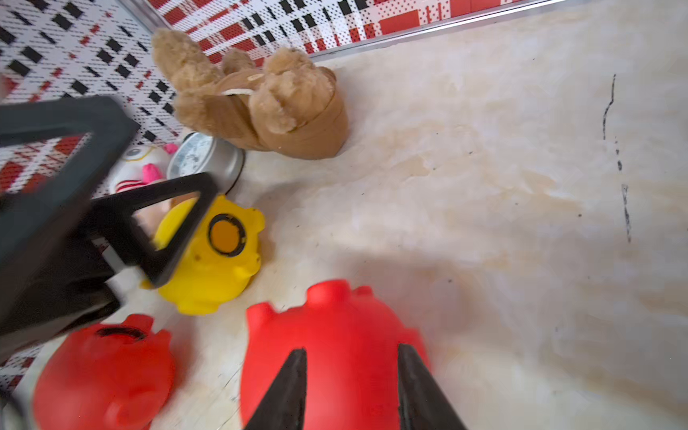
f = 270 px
What distance separates the yellow pig at column 219, row 280 from the camera?
A: 27.5 centimetres
B: 13.7 centimetres
C: 55.1 centimetres
Answer: A
distance the surface at column 306, row 184 and the yellow pig at column 219, row 280
A: 136.2 centimetres
B: 31.3 centimetres
C: 65.3 centimetres
D: 15.0 centimetres
Answer: D
Checking: how far is the surface at column 189, row 349 from my camera right now?
A: 15.1 centimetres
B: 32.3 centimetres
Answer: B
The surface at column 306, row 184 is how far from the camera?
A: 18.2 centimetres
B: 35.5 centimetres
Answer: B
closer to camera: the surface at column 591, row 141 or the surface at column 238, row 166?
A: the surface at column 238, row 166
B: the surface at column 591, row 141
Answer: B
checking depth order, the surface at column 58, row 20 or the surface at column 636, row 301 nearer the camera?
A: the surface at column 58, row 20
B: the surface at column 636, row 301
Answer: B
Estimate how far from the lens the surface at column 274, row 394 is.
A: 7.4 centimetres
B: 11.6 centimetres
Answer: A
